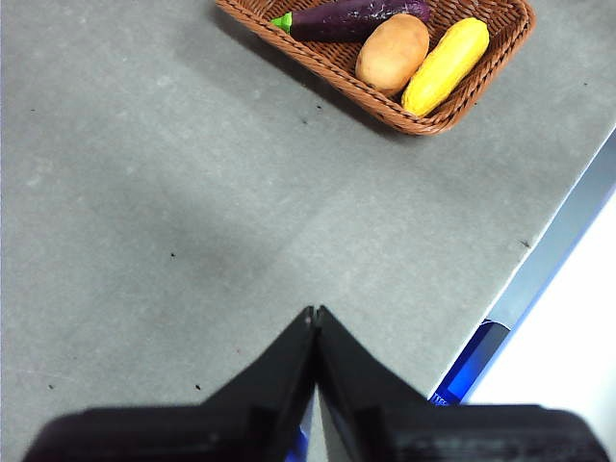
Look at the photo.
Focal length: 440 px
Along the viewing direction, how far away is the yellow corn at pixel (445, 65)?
roughly 422 mm

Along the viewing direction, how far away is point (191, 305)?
roughly 394 mm

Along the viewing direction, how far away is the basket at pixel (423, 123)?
roughly 390 mm

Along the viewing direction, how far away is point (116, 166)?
roughly 449 mm

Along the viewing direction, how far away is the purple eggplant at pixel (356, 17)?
roughly 466 mm

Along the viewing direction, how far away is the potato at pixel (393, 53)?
roughly 425 mm

